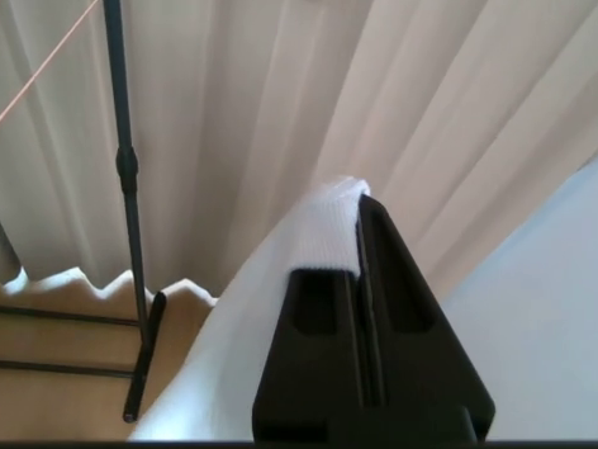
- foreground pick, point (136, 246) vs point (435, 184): point (136, 246)
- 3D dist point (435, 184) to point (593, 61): 0.395 m
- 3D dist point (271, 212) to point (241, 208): 0.088 m
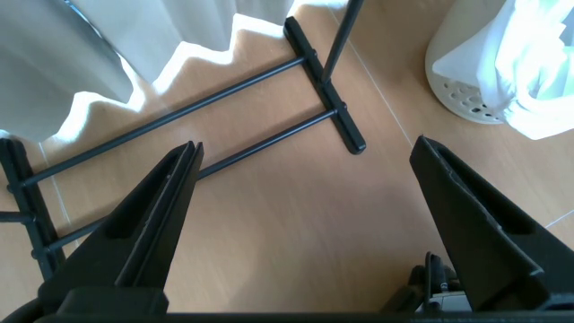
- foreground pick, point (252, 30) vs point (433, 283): point (433, 283)
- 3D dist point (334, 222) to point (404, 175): 0.217 m
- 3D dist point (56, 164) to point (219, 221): 0.401 m
